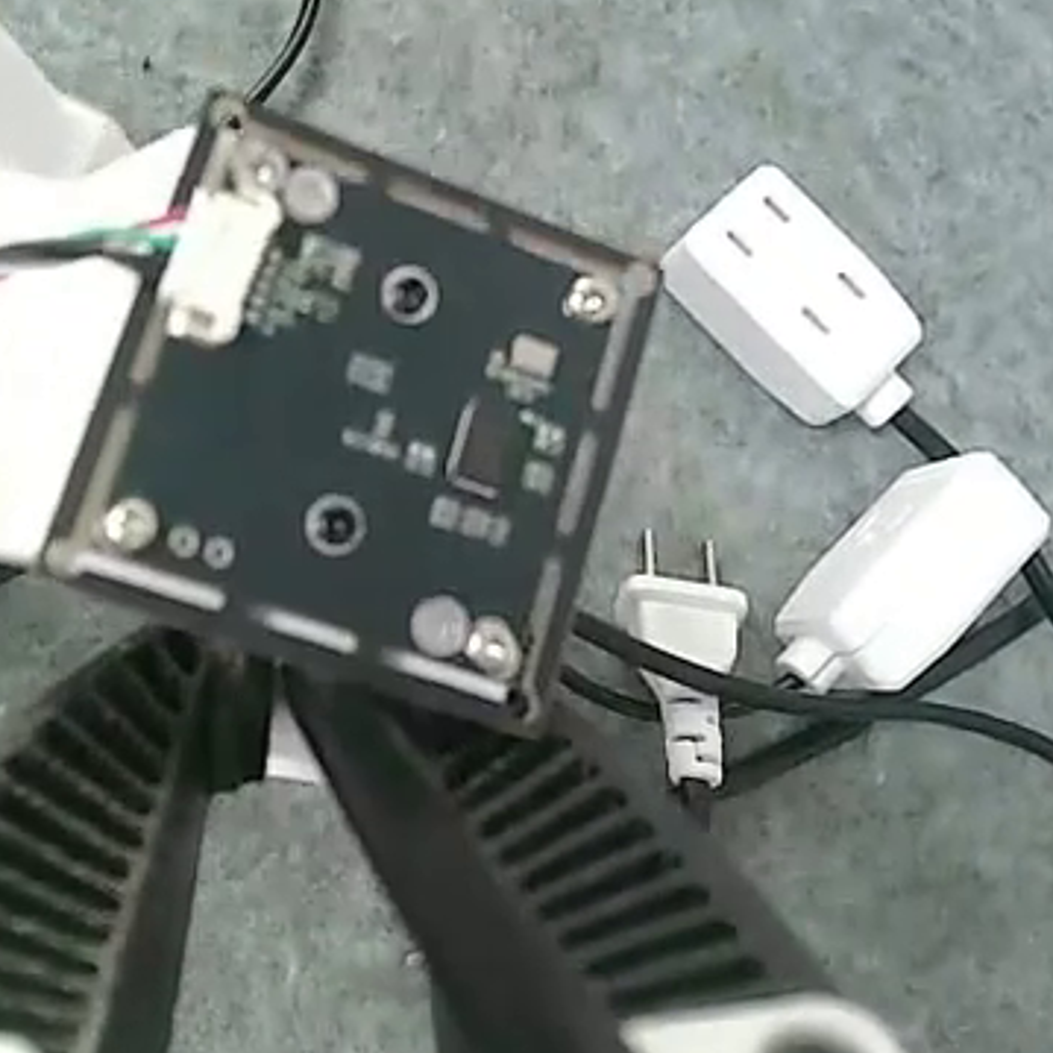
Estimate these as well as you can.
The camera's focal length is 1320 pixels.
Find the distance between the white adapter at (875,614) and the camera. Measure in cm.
It's roughly 24.1 centimeters from the lens.

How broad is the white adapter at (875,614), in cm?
Close to 2.9 centimeters.

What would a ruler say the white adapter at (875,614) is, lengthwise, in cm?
About 5.6 centimeters, I think.

